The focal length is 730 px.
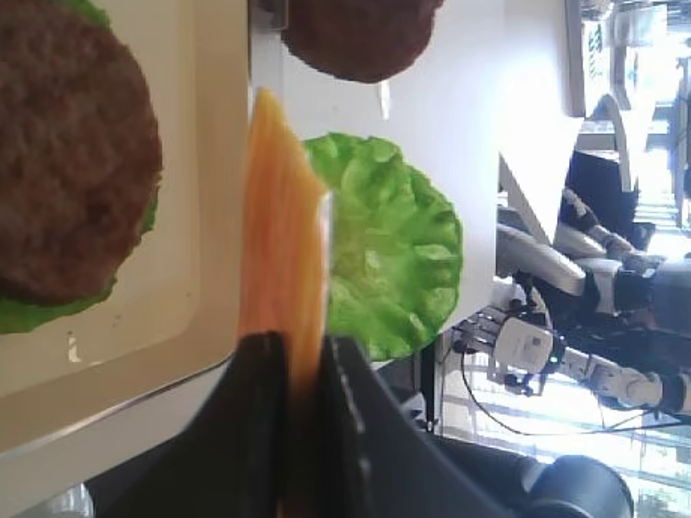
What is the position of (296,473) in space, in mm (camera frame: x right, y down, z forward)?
(-7, 30, 106)

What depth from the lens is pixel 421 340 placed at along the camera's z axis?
1.216ft

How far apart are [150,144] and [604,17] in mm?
1240

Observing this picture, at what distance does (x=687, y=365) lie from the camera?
138.0 centimetres

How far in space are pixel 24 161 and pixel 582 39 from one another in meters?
1.220

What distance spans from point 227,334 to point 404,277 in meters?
0.092

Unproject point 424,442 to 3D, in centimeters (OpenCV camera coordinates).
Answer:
(0.9, 2.1, 8.8)

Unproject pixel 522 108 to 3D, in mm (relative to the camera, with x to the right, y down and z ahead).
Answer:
(248, -212, 1045)

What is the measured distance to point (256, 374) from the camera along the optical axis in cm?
10.1

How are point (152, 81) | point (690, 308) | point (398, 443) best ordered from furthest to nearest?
point (690, 308) → point (152, 81) → point (398, 443)

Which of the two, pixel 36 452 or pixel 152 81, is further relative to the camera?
pixel 152 81

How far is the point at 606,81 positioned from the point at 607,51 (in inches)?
2.38

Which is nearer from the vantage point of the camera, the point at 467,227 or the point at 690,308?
the point at 467,227

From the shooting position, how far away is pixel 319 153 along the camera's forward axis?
37.5 centimetres

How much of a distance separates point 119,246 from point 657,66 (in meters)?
2.130

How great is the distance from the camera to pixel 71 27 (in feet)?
0.696

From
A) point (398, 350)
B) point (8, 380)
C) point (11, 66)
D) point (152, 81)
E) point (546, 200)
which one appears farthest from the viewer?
point (546, 200)

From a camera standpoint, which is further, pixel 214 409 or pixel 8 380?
pixel 8 380

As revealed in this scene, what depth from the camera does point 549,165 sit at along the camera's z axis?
1193 mm

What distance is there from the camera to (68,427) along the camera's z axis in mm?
255

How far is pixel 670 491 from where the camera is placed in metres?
3.569

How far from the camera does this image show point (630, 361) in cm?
140.4

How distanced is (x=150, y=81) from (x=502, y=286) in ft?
3.999
